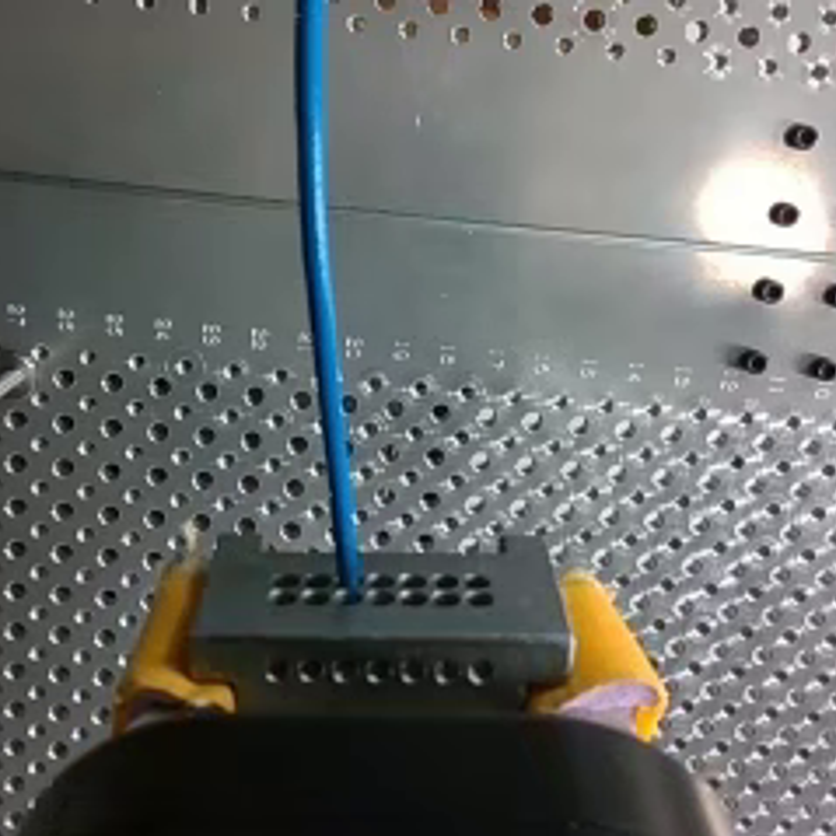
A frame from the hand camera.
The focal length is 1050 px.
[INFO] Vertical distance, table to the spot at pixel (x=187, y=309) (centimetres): 0.0
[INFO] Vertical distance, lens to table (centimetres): 43.4
